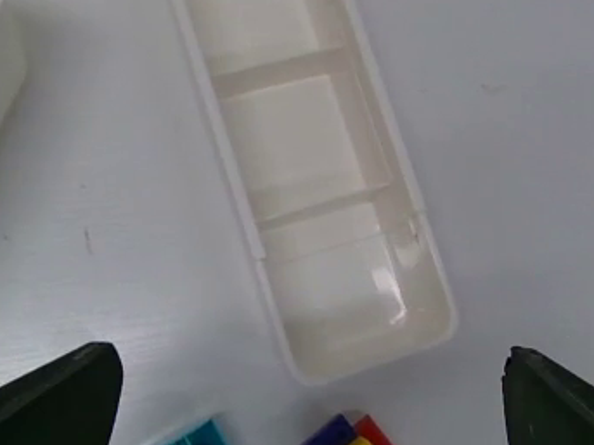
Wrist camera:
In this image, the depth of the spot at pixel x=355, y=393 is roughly 41 centimeters.
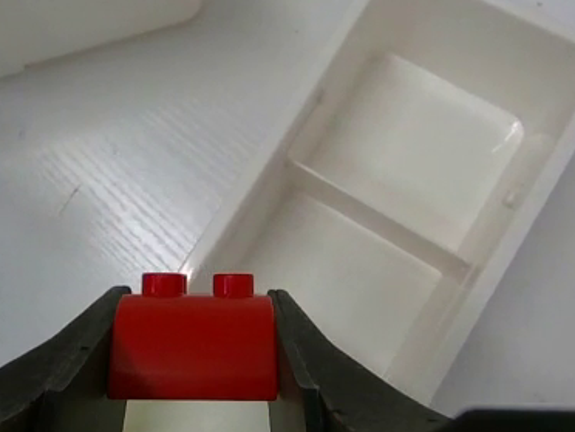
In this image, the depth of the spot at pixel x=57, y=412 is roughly 8 centimeters.
